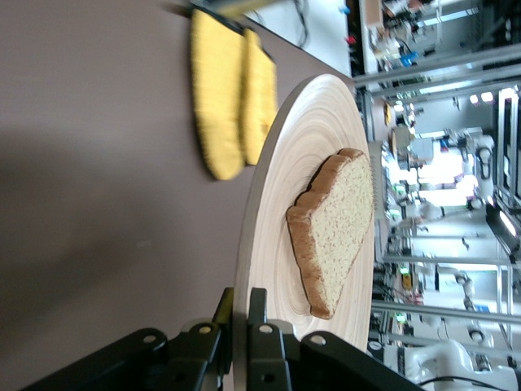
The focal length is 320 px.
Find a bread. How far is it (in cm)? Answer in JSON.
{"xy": [330, 217], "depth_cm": 24.2}
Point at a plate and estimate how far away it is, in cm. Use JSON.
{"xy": [317, 122], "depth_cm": 23.6}
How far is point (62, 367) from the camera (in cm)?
25.2
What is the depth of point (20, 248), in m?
0.230
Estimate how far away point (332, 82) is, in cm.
23.3
